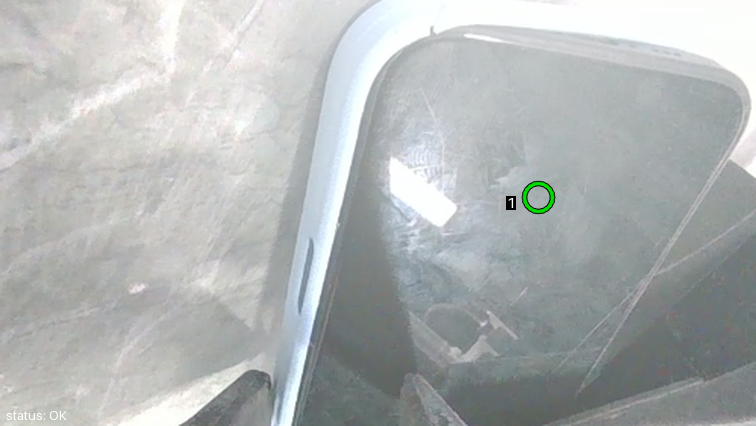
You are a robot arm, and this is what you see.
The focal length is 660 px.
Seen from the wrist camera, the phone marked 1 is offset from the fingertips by 40 mm right.
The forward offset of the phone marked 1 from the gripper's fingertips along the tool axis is 14 mm.
